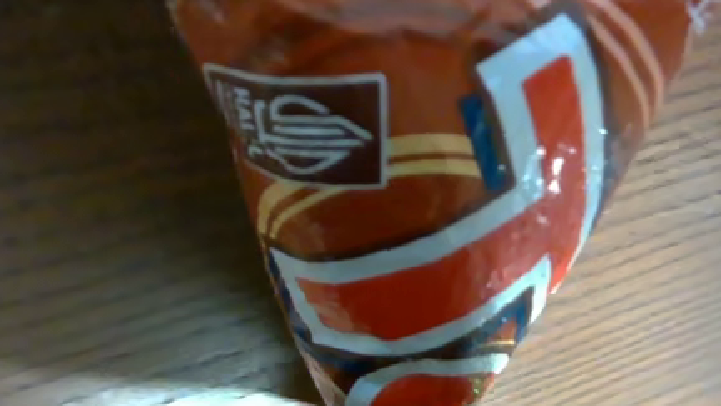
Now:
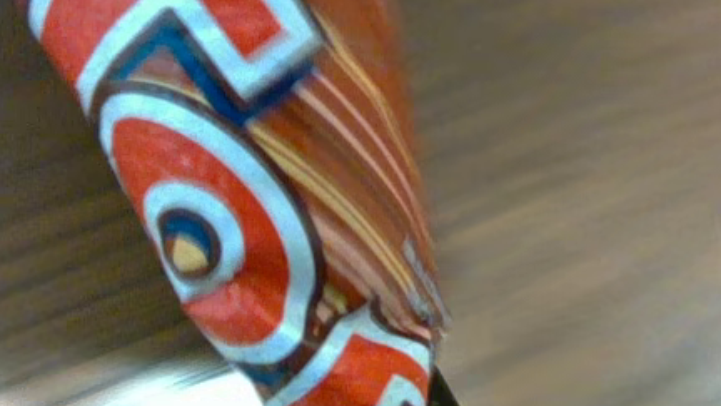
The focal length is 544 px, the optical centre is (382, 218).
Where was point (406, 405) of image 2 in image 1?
moved
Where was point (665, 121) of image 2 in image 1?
out of view
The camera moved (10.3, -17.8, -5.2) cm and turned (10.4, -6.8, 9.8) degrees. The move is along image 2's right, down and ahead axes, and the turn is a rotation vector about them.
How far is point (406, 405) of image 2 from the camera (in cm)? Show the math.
Match in image 1: it moved, so can't triangulate
Depth by eye ≈ 6.5 cm
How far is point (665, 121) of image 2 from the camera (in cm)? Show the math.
Match in image 1: out of view, so can't triangulate
Depth by eye ≈ 11.3 cm
